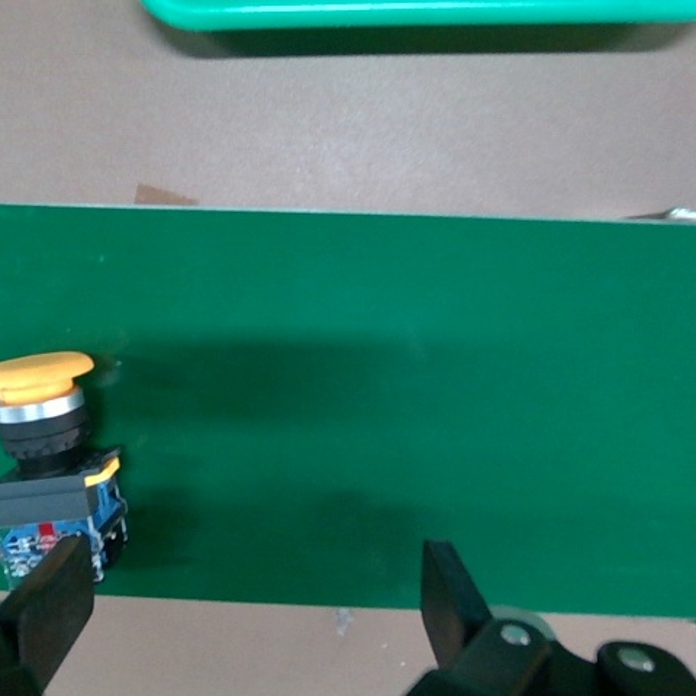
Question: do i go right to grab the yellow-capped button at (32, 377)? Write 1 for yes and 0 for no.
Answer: 0

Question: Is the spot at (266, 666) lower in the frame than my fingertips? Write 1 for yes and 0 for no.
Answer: 1

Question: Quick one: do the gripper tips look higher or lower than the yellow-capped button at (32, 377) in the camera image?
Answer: lower

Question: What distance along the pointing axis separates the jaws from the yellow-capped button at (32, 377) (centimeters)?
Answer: 2.5 cm

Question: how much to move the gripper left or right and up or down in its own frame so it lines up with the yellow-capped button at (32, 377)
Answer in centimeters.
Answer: left: 7.6 cm, up: 4.8 cm

